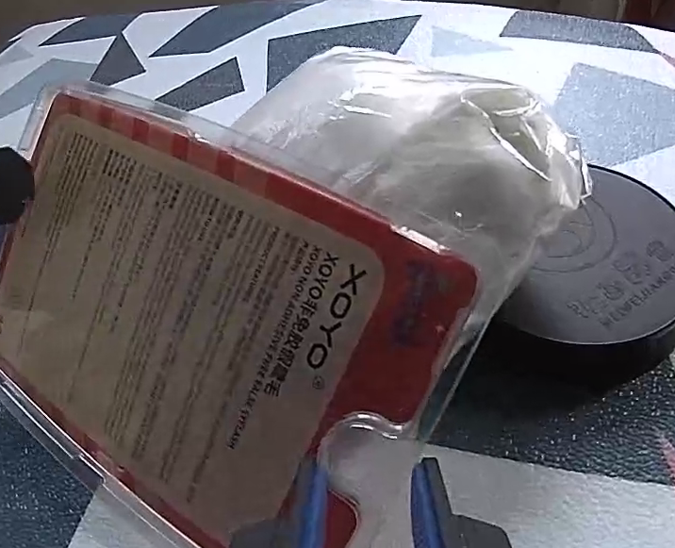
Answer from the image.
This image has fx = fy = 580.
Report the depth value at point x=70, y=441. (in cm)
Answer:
approx. 16.4 cm
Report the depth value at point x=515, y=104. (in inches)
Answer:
approx. 5.4 in
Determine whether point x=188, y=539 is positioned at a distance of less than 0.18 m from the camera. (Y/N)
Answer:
Y
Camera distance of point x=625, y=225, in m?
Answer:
approx. 0.182 m
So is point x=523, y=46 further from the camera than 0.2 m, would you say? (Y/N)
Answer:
Y
